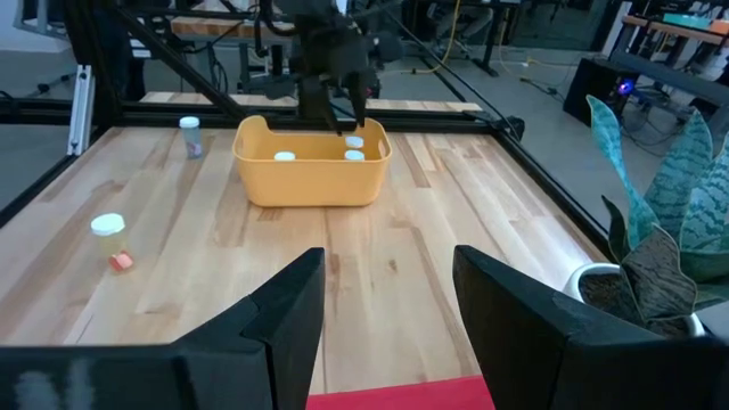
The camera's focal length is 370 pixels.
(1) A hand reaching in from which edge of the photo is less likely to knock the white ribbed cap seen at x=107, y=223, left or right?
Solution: Right
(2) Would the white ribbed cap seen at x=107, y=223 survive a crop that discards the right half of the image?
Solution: Yes
